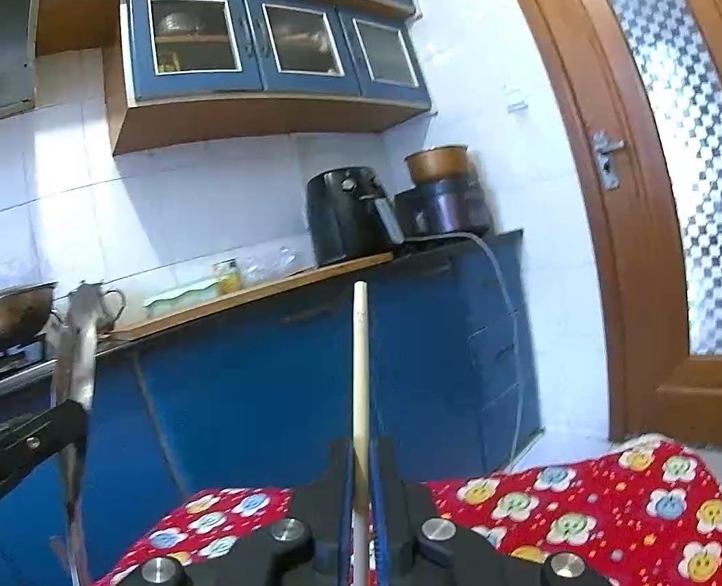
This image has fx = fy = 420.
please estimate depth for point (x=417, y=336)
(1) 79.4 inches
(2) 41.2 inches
2
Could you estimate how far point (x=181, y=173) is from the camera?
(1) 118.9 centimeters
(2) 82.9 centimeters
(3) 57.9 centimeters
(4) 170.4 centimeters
1
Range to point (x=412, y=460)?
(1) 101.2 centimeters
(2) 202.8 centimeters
1
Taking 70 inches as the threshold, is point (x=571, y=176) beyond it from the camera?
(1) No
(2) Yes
1
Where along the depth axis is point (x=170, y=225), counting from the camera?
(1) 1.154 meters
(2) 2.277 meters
1
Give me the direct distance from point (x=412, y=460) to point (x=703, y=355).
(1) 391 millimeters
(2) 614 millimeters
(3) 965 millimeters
3
